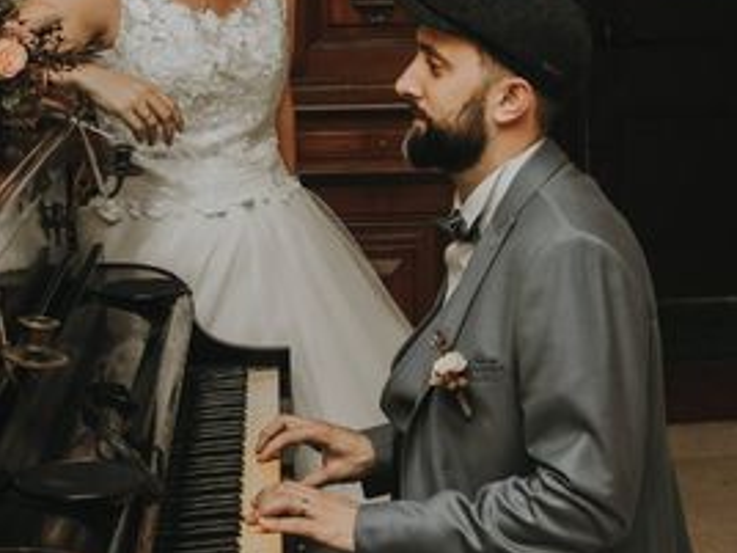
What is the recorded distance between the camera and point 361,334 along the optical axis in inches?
143

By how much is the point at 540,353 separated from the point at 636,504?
22 centimetres

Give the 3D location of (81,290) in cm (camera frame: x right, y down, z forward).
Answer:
(-44, 2, 298)

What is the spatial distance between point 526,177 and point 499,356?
0.22m

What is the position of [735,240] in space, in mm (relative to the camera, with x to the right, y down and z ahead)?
(1350, -130, 7074)

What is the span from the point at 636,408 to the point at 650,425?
0.50ft

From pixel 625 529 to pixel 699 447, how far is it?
3.61m

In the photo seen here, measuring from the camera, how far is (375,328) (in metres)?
3.69

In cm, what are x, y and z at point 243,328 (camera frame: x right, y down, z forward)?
(-23, 9, 356)

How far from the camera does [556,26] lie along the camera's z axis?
2283 millimetres

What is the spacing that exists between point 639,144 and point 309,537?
194 inches

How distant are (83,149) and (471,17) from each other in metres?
1.19

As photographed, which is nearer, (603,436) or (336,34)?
(603,436)

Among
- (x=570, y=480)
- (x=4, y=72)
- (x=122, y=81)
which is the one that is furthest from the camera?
(x=122, y=81)

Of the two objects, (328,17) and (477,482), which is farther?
(328,17)

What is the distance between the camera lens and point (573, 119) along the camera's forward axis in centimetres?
695

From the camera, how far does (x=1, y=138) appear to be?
2697 millimetres

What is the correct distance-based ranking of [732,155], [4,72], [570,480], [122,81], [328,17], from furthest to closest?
[732,155], [328,17], [122,81], [4,72], [570,480]

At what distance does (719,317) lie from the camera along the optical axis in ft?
22.5

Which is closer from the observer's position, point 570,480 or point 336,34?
point 570,480

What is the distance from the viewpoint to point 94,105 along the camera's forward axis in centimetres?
330

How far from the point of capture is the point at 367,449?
103 inches

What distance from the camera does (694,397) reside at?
19.7 ft
